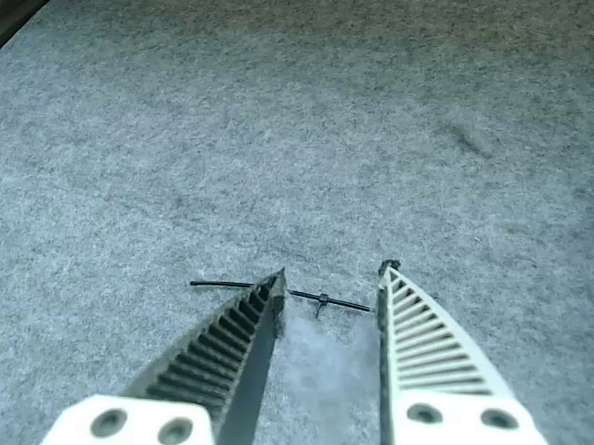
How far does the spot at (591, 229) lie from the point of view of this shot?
The estimated depth of the spot at (591, 229) from the camera is 21.7 cm.
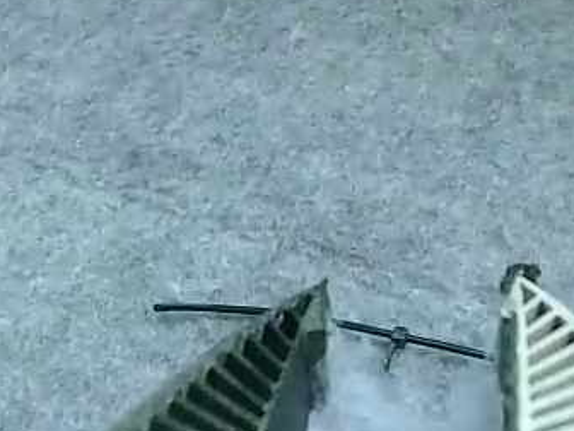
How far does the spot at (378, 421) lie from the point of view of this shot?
The estimated depth of the spot at (378, 421) from the camera is 21.1 cm.
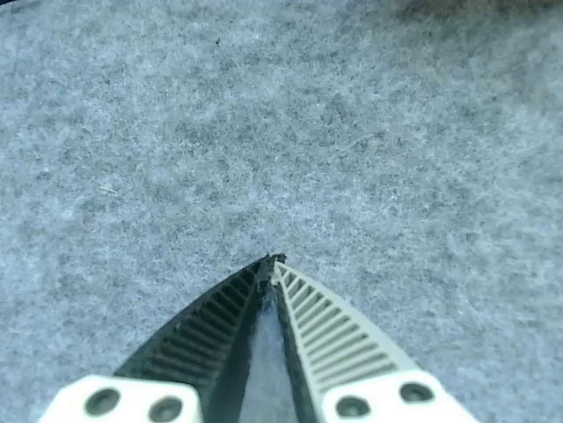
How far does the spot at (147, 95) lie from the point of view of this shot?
The estimated depth of the spot at (147, 95) from the camera is 14.1 cm.
